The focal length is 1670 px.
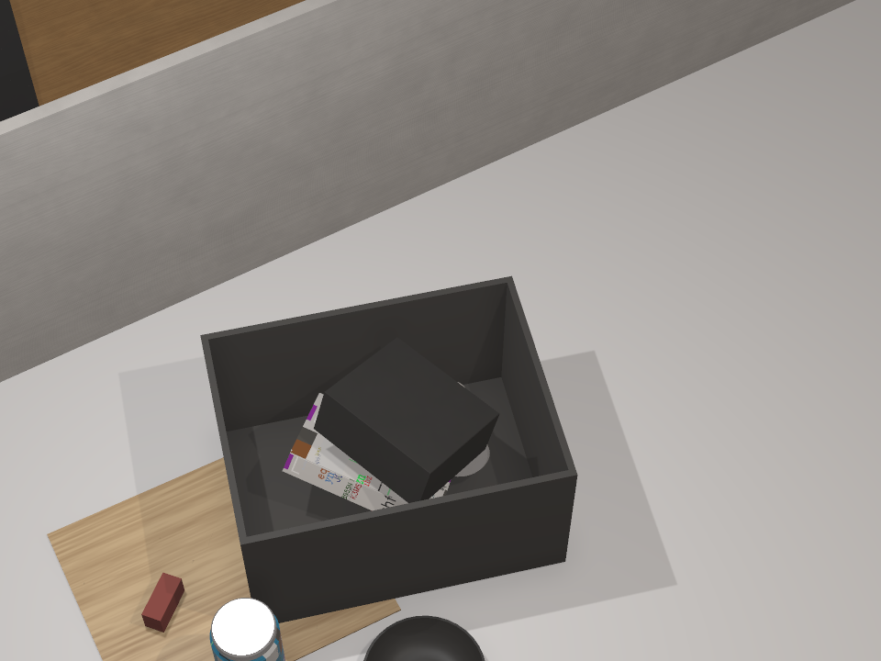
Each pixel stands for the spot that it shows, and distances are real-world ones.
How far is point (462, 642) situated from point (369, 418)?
30.4 cm

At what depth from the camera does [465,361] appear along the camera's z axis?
2.24 m

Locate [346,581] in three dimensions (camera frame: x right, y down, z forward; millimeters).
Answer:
(-115, 306, 2034)

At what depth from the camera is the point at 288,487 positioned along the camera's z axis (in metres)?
2.19

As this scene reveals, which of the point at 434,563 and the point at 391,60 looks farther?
the point at 391,60

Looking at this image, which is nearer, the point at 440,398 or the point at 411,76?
the point at 440,398

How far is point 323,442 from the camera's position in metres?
2.11

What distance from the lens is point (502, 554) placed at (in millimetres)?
2076

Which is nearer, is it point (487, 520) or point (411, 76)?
point (487, 520)

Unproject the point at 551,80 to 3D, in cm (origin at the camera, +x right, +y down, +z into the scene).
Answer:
(16.8, -38.0, 253.0)

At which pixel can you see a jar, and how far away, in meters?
(246, 632), 1.916 meters

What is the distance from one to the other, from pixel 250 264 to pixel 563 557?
26.84 inches

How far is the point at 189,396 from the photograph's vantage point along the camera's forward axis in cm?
228.0

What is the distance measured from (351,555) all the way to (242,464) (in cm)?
29.1

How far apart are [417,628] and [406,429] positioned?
257 millimetres

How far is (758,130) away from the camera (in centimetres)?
256.4

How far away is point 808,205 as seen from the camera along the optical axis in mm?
2479

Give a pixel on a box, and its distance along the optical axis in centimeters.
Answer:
(406,421), 201.1 centimeters

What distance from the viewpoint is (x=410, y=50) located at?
2.31 metres
